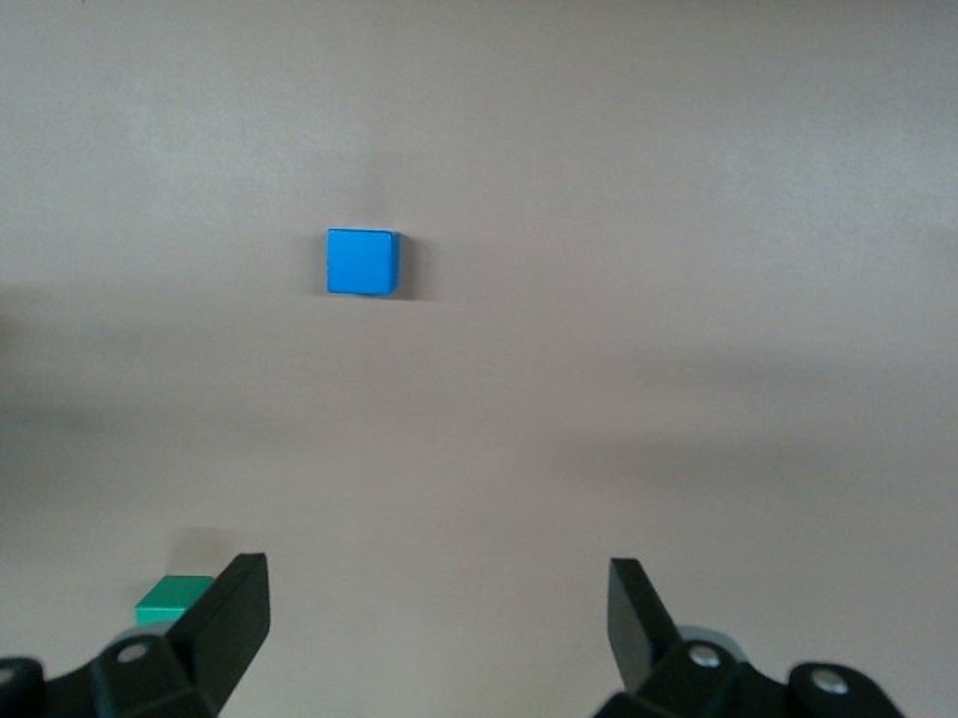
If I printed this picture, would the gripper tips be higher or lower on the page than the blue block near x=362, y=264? lower
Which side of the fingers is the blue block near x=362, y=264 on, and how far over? left by 78 mm
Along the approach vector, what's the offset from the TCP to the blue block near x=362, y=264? 291 mm
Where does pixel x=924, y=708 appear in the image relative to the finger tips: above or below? below
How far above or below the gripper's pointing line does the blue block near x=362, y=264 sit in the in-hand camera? up by 101 mm
